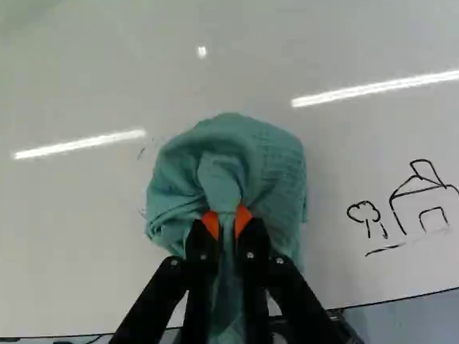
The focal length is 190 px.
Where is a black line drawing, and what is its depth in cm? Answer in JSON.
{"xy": [425, 204], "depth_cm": 19.1}
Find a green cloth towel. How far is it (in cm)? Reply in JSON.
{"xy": [235, 158], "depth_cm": 15.3}
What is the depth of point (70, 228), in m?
0.234
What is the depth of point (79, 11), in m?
0.262
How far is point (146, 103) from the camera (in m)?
0.237
